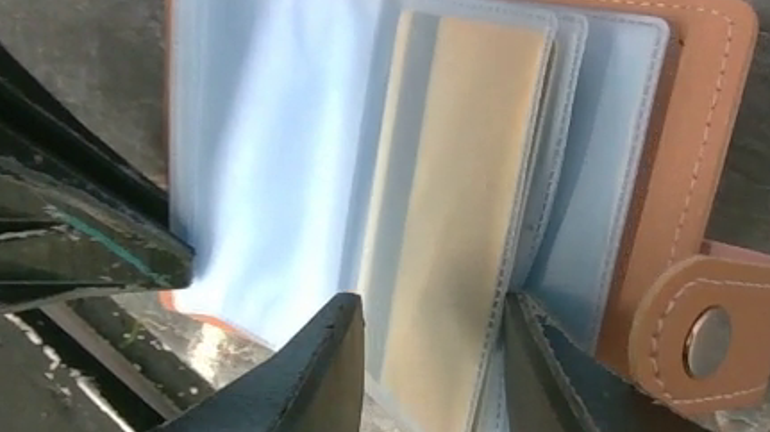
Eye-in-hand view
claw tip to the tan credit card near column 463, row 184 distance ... 3 centimetres.
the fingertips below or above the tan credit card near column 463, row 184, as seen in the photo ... Below.
